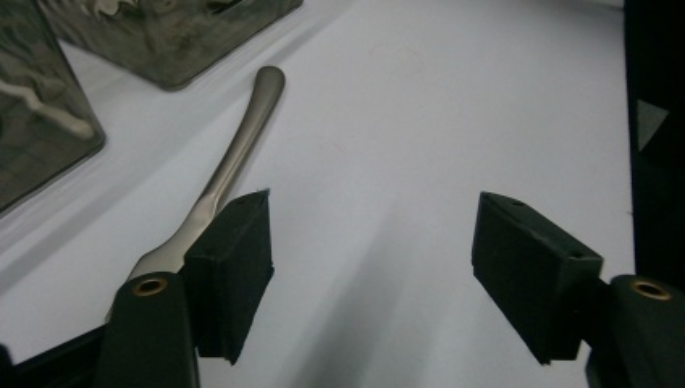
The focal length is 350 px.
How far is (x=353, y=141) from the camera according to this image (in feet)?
0.66

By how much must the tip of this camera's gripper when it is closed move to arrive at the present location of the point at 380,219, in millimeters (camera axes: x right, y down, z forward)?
(9, 5, 58)

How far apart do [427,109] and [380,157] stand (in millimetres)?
58

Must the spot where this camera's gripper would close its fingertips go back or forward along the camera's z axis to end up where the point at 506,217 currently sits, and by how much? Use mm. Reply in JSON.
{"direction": "back", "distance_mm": 29}

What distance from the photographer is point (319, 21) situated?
275 millimetres

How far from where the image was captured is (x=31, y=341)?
4.79 inches

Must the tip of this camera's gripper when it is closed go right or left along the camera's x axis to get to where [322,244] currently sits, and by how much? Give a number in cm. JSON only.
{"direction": "left", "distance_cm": 1.9}

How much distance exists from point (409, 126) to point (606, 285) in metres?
0.16

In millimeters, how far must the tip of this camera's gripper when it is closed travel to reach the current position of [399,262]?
53

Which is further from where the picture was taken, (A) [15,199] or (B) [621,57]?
(B) [621,57]

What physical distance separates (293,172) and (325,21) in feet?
0.52

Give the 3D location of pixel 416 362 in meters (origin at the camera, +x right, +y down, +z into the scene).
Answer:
(0.028, 0.064, 0.133)

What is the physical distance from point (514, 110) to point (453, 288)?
0.484ft

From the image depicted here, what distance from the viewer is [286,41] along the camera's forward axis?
25.3 cm

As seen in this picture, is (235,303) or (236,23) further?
(236,23)

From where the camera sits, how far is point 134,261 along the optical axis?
0.14 meters

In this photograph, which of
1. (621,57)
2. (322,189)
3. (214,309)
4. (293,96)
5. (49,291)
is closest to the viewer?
(214,309)

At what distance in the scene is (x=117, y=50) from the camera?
0.20 metres

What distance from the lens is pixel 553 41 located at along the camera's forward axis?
306mm

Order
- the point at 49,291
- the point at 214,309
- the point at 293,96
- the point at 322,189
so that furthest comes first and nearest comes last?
the point at 293,96 → the point at 322,189 → the point at 49,291 → the point at 214,309

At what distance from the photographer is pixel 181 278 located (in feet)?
0.22

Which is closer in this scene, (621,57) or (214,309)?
(214,309)

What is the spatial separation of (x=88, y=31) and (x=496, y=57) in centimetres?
28.1

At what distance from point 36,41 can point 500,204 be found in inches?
6.64

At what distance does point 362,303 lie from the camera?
14.5 cm

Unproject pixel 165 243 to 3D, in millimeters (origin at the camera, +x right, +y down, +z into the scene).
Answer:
(-74, 21, 147)

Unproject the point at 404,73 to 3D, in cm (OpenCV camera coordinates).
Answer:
(4.4, -8.6, 24.8)
